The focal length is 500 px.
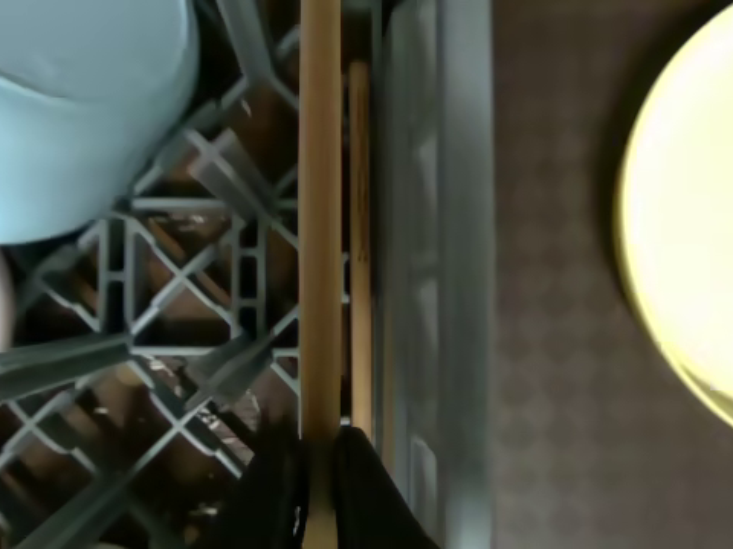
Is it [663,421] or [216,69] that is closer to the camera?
[216,69]

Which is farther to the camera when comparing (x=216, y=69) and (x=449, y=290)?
(x=216, y=69)

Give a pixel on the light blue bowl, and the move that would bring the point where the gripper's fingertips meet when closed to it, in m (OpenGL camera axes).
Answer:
(0, 107), offset (-0.062, 0.067, 0.005)

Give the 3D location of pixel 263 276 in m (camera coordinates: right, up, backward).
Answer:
(-0.038, -0.001, -0.178)

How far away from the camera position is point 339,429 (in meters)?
0.09

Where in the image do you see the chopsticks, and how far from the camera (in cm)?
(319, 229), 8.2 cm

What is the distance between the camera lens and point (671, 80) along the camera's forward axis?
0.664 feet

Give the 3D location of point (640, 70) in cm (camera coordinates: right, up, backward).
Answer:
(11.1, 8.3, -21.0)

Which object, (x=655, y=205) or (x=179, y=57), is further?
(x=655, y=205)

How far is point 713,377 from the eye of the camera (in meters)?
0.21

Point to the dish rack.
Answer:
[429, 229]

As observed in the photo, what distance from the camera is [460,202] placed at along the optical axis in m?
0.10

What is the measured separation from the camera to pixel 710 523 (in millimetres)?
207

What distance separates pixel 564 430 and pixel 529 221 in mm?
84

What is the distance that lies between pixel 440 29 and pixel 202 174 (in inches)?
2.32

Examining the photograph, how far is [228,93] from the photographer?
0.592ft

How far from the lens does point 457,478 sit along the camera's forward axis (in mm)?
100

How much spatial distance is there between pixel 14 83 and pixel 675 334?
0.23 m

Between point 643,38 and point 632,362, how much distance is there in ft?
0.43

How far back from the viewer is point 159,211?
0.18 meters
